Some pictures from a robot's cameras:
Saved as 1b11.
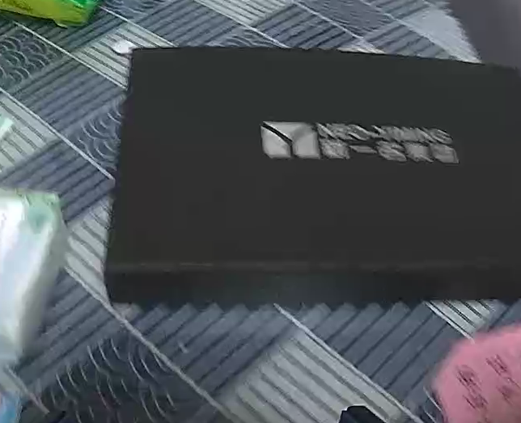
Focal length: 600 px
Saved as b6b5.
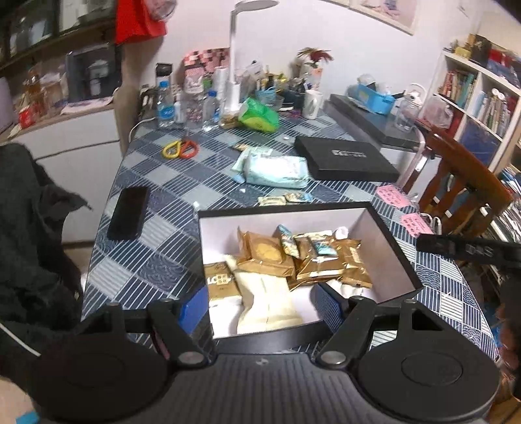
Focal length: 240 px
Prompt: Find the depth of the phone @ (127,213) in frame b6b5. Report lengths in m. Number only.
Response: 0.477

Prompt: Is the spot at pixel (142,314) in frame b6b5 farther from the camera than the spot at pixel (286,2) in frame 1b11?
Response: No.

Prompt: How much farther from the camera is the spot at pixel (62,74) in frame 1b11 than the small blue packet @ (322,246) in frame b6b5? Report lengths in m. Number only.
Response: 0.098

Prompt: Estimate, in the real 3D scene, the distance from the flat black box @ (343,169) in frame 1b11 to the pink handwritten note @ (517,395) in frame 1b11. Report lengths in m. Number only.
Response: 0.179

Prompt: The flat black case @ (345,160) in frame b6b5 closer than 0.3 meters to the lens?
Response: No.

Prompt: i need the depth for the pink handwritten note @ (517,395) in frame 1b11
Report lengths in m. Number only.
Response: 0.336

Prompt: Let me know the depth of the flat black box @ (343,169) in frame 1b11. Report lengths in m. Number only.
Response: 0.383

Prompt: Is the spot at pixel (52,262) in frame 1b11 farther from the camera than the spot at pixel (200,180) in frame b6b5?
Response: No.

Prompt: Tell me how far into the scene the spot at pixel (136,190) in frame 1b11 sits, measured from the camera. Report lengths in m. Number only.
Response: 0.358

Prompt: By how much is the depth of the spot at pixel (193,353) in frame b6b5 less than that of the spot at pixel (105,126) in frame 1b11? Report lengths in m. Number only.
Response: 0.383

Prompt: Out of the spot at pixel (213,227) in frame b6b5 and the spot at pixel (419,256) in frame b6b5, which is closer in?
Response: spot at pixel (213,227) in frame b6b5

